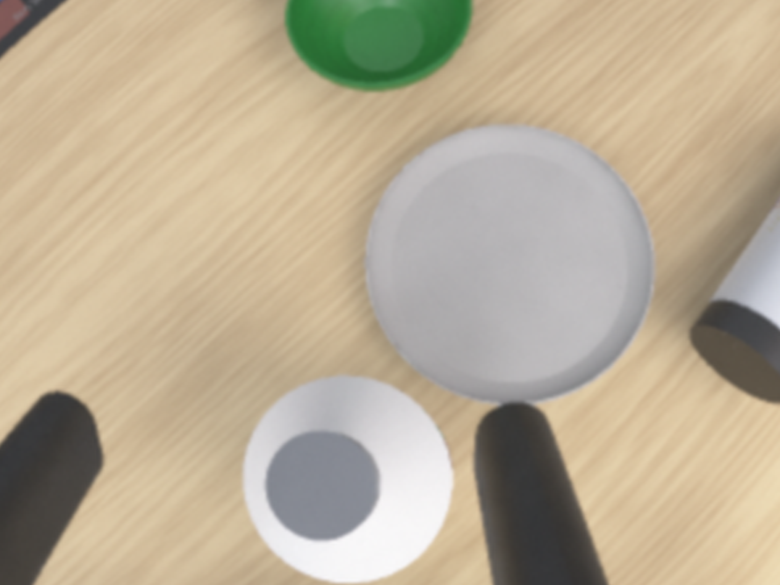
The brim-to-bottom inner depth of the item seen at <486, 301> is 0.9 centimetres.
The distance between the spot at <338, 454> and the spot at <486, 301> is 16.1 centimetres.
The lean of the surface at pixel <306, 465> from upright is 90°.
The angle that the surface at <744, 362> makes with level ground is 90°.
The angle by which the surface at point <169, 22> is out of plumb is 90°.
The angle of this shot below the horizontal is 76°.
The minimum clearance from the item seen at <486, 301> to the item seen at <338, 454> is 1.3 centimetres.
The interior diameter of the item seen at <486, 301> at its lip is 13.5 centimetres.
